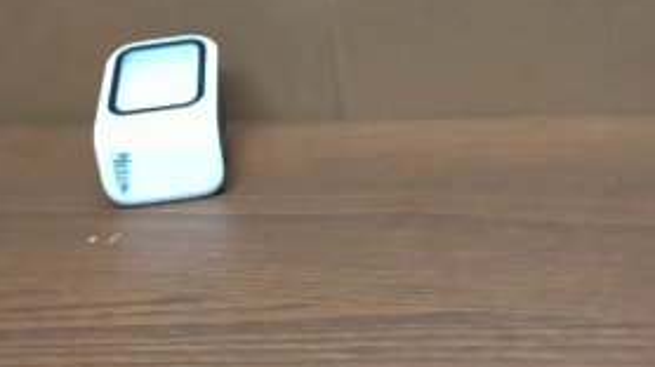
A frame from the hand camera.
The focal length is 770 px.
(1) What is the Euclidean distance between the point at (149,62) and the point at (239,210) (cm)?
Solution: 14.4 centimetres
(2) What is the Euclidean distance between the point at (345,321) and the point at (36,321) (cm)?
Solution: 18.2 centimetres
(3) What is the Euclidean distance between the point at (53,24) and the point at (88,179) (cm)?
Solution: 17.5 centimetres
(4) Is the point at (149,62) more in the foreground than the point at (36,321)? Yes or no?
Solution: No
